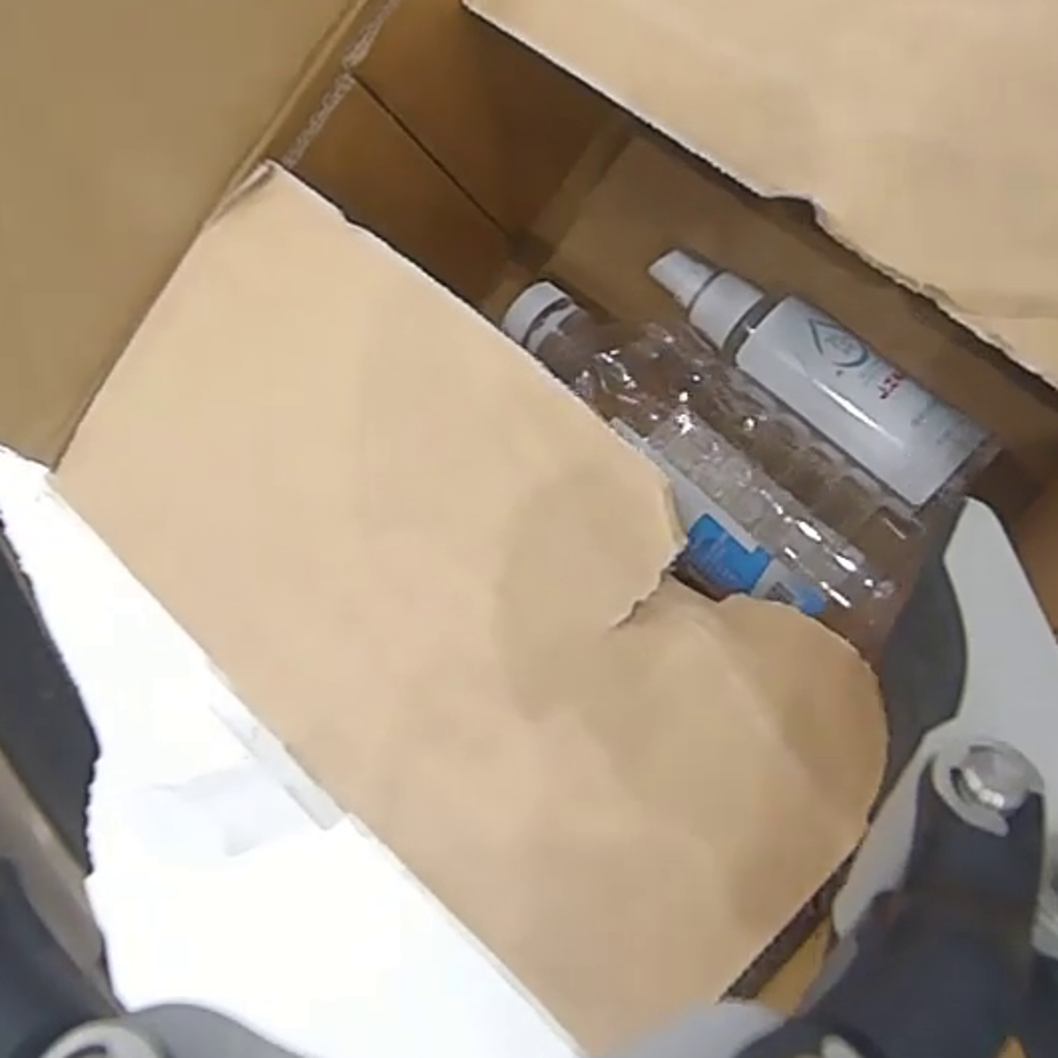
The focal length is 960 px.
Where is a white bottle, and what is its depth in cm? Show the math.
Pixel: (899, 421)
Edge pixels: (666, 256), (961, 477)
Size in the image = sqrt((961 - 666)^2 + (477 - 256)^2) = 369 px
Real size ≈ 13.6 cm
Distance = focal length * real size / size in the image = 960 * 13.6 / 369 = 35.4 cm
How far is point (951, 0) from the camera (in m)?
0.222
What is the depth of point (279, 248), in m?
0.272
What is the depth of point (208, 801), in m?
0.441
